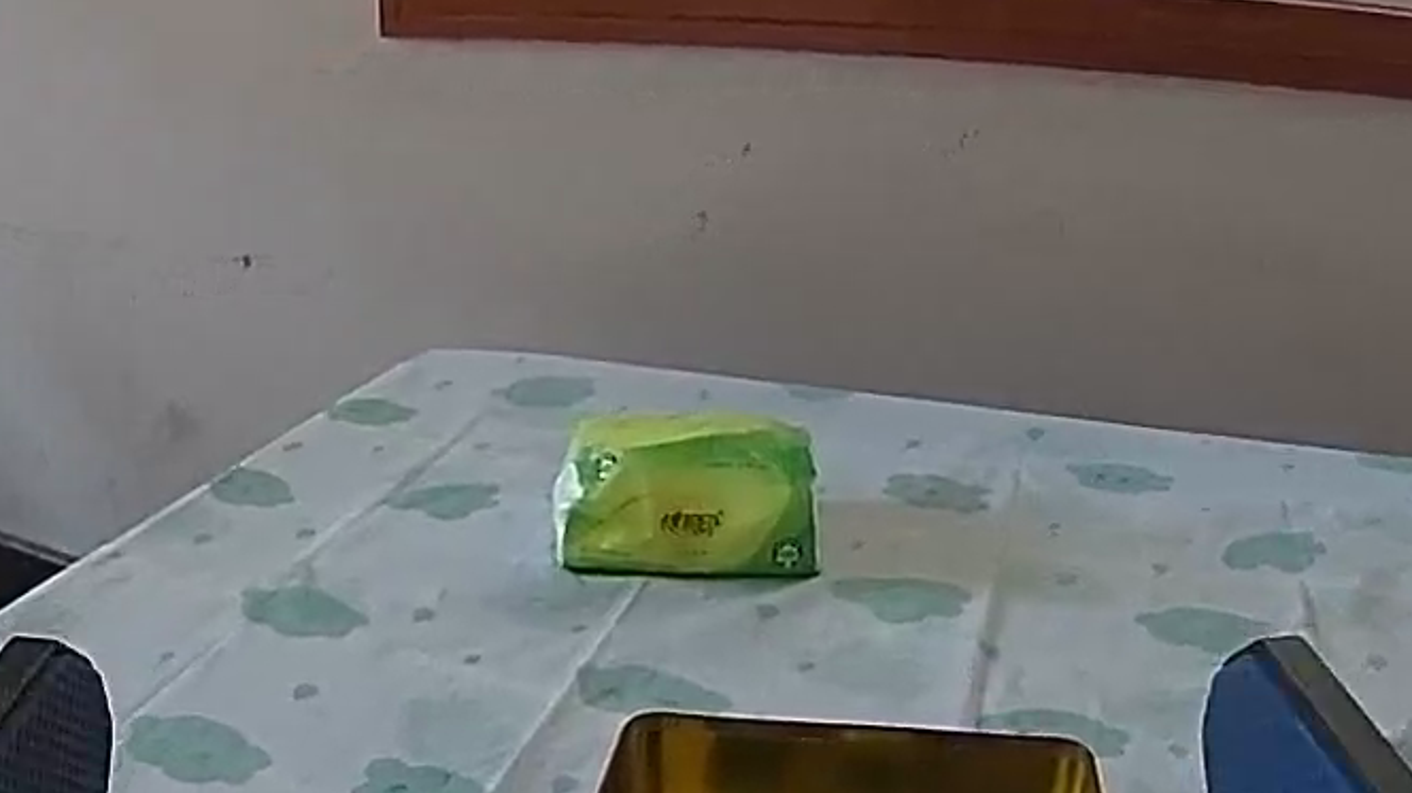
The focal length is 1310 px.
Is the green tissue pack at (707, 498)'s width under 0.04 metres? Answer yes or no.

No

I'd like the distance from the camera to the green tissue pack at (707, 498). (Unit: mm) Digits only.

667

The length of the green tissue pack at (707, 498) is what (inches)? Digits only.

5.3

